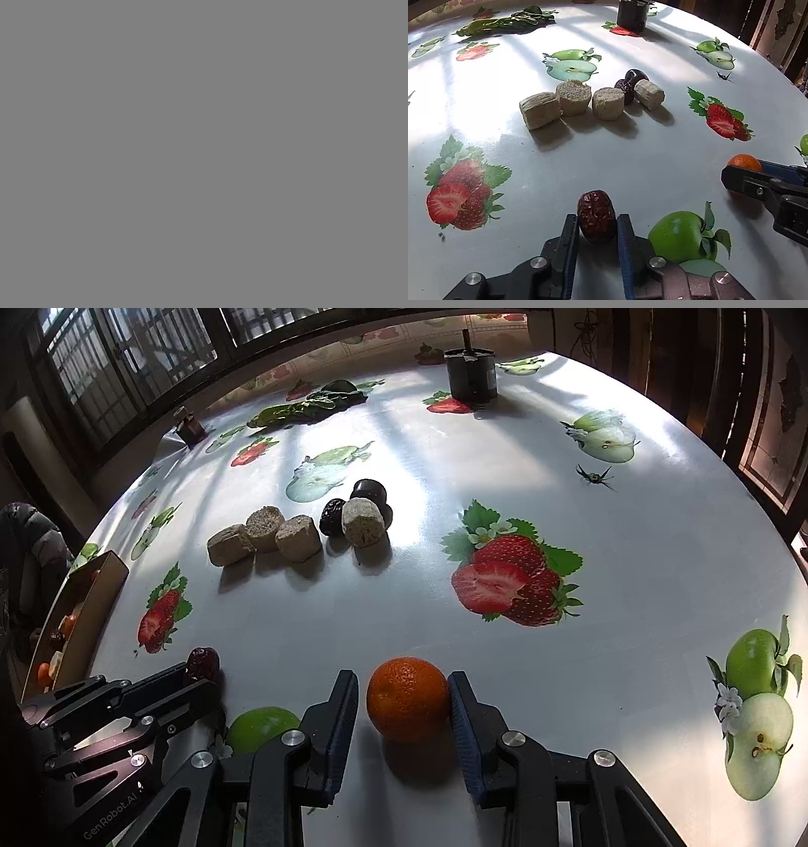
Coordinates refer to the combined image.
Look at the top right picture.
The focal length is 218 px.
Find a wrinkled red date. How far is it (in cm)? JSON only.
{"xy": [596, 215], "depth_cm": 11.8}
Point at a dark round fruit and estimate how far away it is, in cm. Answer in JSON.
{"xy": [635, 77], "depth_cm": 20.8}
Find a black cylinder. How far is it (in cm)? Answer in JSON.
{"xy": [632, 13], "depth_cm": 32.6}
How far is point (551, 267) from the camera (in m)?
0.077
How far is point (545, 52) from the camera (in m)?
0.266
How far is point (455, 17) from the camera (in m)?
0.394
